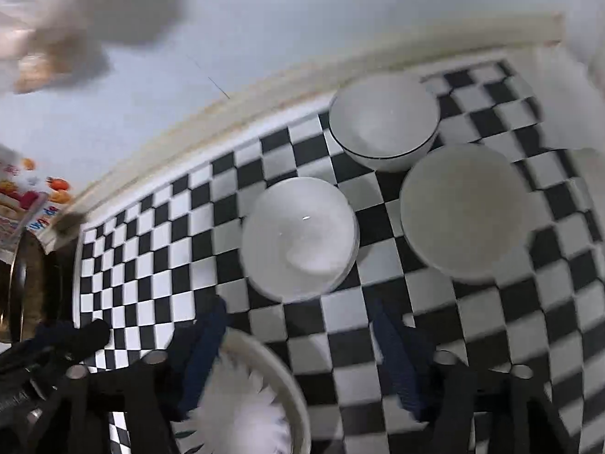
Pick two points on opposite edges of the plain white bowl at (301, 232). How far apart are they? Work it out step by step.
Physical size: about 11.1 cm
Edge pixels: (286, 180), (311, 297)
Size in the image = sqrt((311 - 286)^2 + (297 - 180)^2) = 120 px
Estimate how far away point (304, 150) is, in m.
0.33
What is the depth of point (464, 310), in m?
0.21
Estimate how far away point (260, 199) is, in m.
0.27
